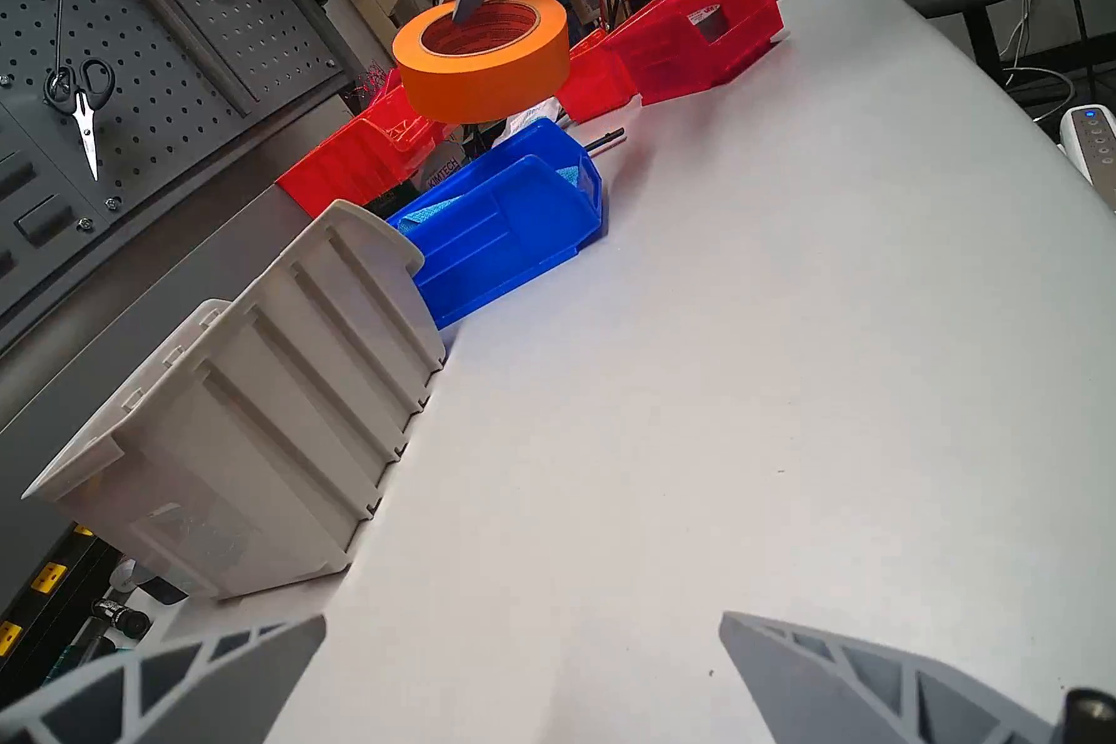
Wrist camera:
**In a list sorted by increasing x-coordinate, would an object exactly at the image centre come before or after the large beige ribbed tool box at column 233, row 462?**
after

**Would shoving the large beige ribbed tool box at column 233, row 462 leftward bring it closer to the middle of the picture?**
no

